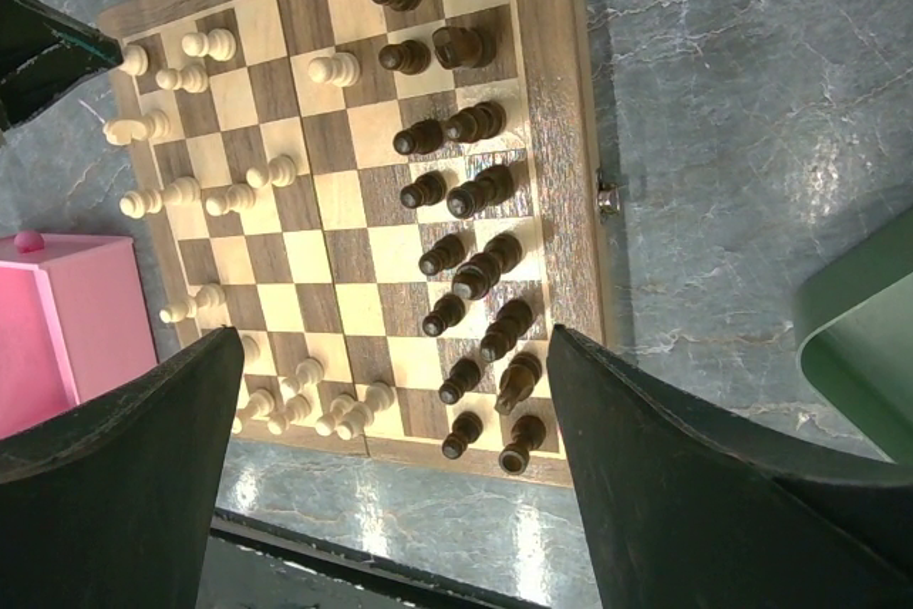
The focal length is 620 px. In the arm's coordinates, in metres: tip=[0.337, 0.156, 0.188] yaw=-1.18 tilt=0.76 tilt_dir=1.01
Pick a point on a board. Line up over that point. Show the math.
Board: at (330, 296)
Where the gripper would land: (557, 221)
Error right in the picture ~ -0.126 m
Error up in the picture ~ -0.055 m
Picture right, in the arm's axes = (cos(yaw), sin(yaw)) = (cos(-1.18), sin(-1.18)) = (0.381, -0.925)
Picture up, in the arm's axes = (-sin(yaw), cos(yaw)) = (0.925, 0.381)
Move = error right * picture right + error up * picture up = -0.126 * (0.381, -0.925) + (-0.055) * (0.925, 0.381) = (-0.099, 0.096) m
Target = tip + move = (0.337, 0.156) + (-0.099, 0.096) = (0.238, 0.252) m
Distance to move = sqrt((-0.099)**2 + 0.096**2) = 0.138 m
Lined up to begin with (within 0.02 m)? 0.138 >= 0.02, so no
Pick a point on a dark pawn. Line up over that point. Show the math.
Dark pawn: at (468, 424)
Where the gripper would land: (557, 221)
Error right in the picture ~ -0.038 m
Error up in the picture ~ -0.112 m
Picture right, in the arm's axes = (cos(yaw), sin(yaw)) = (cos(-1.18), sin(-1.18)) = (0.381, -0.925)
Picture up, in the arm's axes = (-sin(yaw), cos(yaw)) = (0.925, 0.381)
Move = error right * picture right + error up * picture up = -0.038 * (0.381, -0.925) + (-0.112) * (0.925, 0.381) = (-0.118, -0.008) m
Target = tip + move = (0.337, 0.156) + (-0.118, -0.008) = (0.219, 0.148) m
Distance to move = sqrt((-0.118)**2 + (-0.008)**2) = 0.118 m
Lined up to begin with (within 0.02 m)? 0.118 >= 0.02, so no
